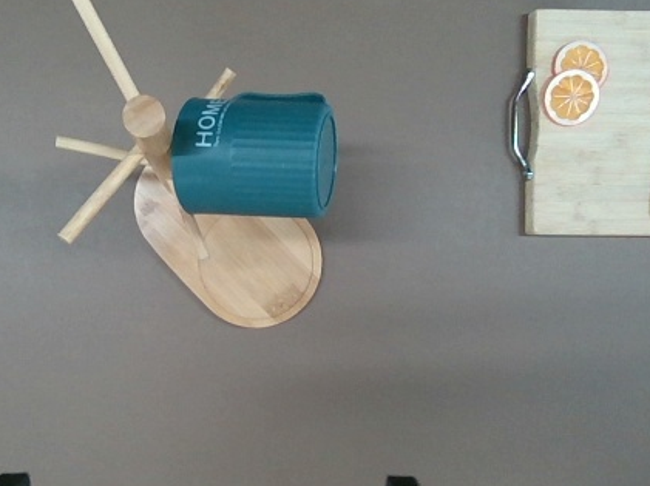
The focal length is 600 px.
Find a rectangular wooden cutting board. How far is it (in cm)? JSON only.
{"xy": [592, 187], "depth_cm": 63.6}
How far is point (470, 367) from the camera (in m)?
0.653
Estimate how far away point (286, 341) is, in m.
0.641
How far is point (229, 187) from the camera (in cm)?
38.9
